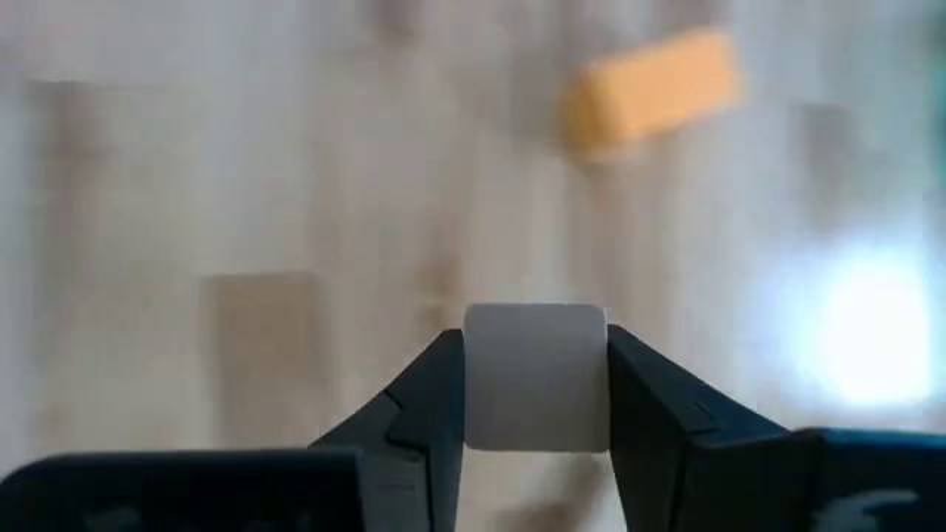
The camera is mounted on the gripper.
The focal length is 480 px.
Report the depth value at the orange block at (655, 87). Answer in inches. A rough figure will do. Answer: ~7in
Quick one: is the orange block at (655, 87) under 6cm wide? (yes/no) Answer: yes
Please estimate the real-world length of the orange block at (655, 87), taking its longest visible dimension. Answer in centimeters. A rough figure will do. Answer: ~7cm
